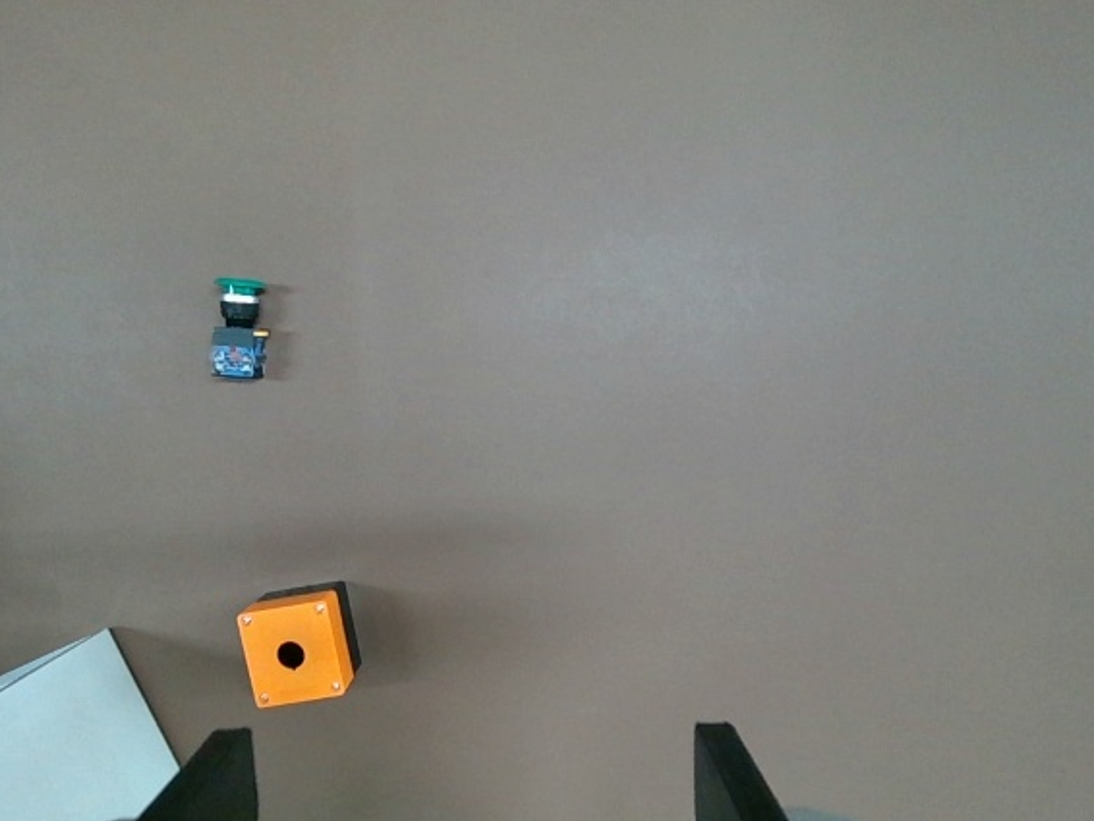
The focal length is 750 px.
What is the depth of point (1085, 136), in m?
0.591
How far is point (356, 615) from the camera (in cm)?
64.4
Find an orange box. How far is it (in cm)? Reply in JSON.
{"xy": [298, 636], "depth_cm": 58.2}
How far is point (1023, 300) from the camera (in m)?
0.606
